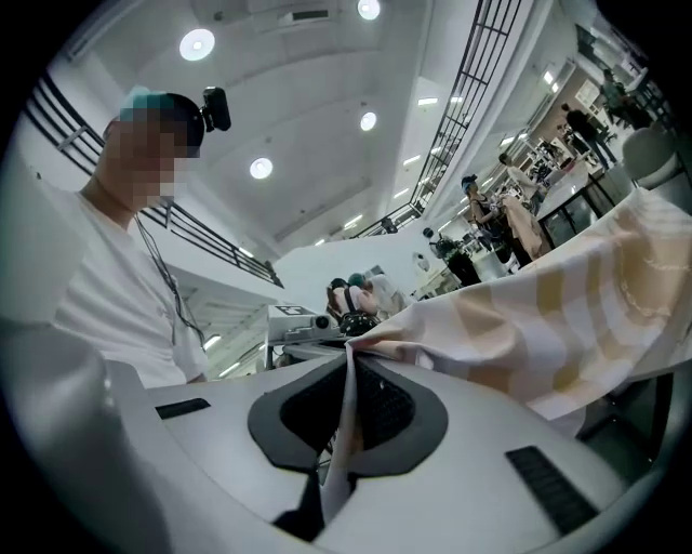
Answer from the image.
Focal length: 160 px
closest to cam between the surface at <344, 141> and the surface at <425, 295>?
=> The surface at <425, 295>.
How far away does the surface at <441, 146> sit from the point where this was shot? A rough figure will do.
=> 3.9 m.
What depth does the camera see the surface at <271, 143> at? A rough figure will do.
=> 3.5 m.
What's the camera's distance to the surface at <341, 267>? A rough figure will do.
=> 4.1 m.
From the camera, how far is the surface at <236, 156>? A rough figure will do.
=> 3.2 m.
